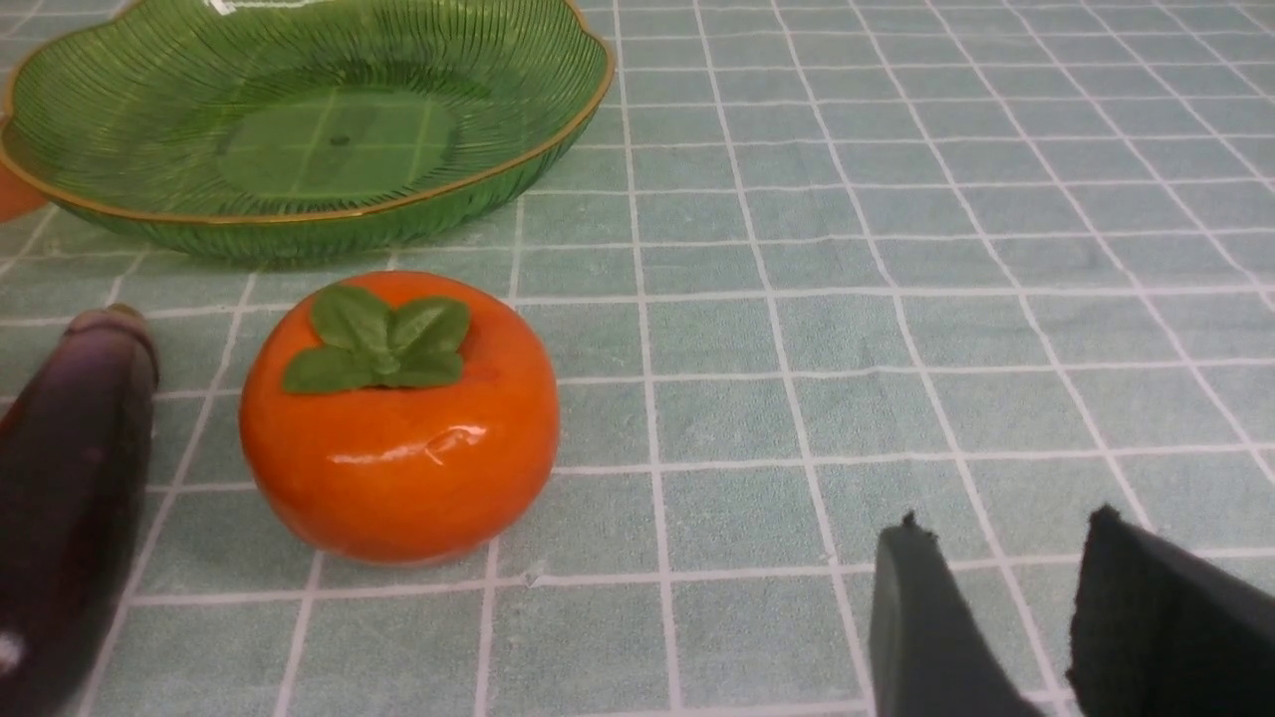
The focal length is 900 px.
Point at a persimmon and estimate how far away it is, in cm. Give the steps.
Location: (400, 399)
Edge pixels: (239, 417), (559, 417)
Size in pixels = 559 − 239 = 320 px
True size ≈ 8.0 cm
Depth = focal length × true size ÷ size in pixels = 900 × 8.0 ÷ 320 = 22.5 cm
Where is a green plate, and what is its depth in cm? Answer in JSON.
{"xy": [294, 130], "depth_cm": 42.9}
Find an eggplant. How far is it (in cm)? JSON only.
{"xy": [77, 421], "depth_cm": 25.0}
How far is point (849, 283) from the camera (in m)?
0.353
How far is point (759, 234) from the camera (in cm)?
37.4
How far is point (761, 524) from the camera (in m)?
0.270
